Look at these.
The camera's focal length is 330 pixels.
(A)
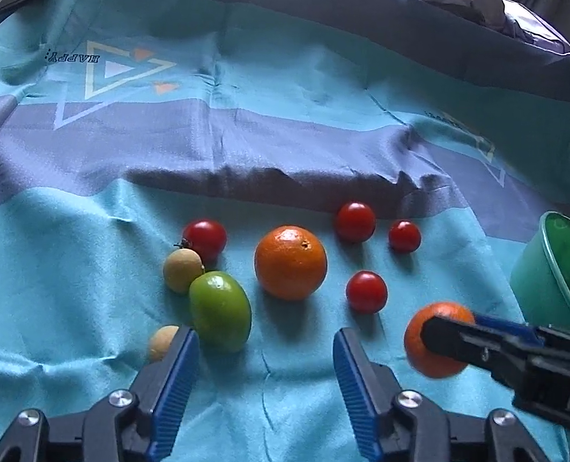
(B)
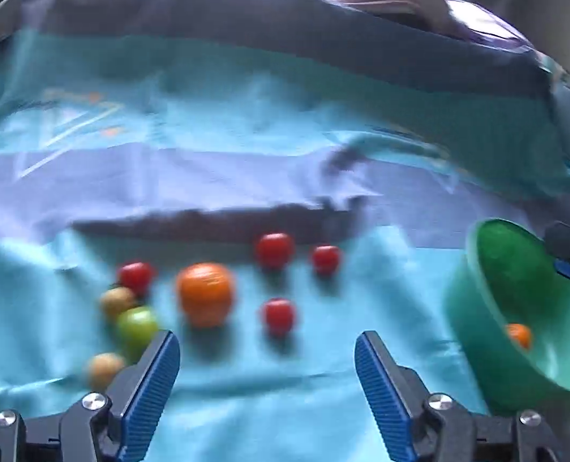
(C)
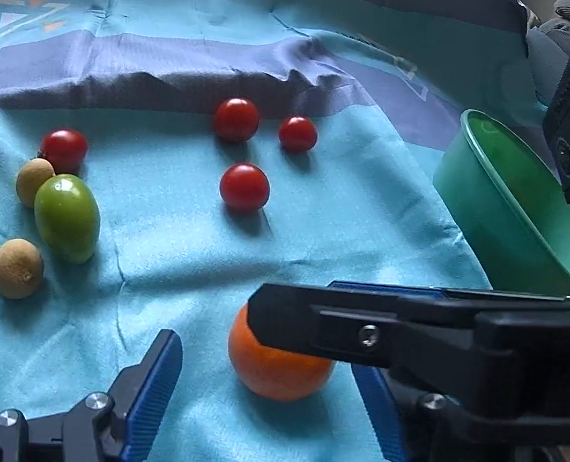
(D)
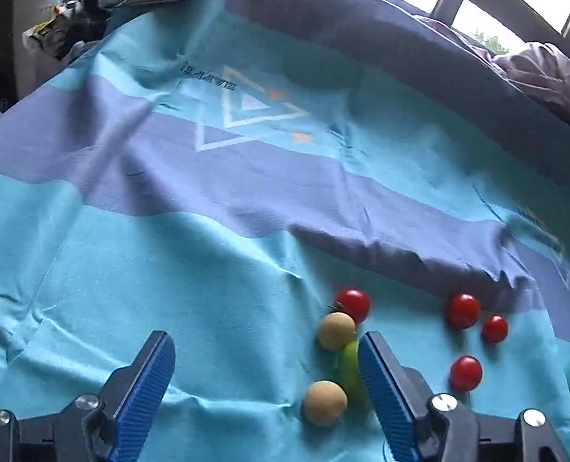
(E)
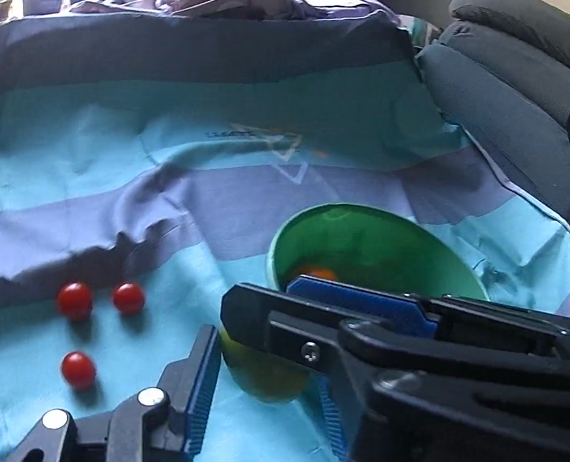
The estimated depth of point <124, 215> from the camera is 29.5 cm.
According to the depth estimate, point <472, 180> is 62.3 cm from the camera.
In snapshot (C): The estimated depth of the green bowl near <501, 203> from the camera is 17.7 cm.
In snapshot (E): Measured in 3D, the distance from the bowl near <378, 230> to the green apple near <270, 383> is 25.9 cm.
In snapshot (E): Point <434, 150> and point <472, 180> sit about 10.6 cm from each other.
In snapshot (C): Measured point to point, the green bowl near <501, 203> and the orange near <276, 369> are 17.0 cm apart.
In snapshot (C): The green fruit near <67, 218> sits 12.3 cm from the camera.
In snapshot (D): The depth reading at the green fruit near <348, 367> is 18.5 cm.
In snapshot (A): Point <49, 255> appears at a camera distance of 16.2 cm.
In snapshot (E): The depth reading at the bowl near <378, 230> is 33.5 cm.
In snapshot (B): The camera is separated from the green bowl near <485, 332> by 20.7 cm.
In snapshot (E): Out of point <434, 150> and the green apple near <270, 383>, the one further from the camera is point <434, 150>.
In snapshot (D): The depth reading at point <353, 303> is 22.4 cm.
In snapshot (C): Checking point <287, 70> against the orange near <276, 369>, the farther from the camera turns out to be point <287, 70>.
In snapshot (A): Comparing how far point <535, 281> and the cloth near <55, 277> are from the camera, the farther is point <535, 281>.
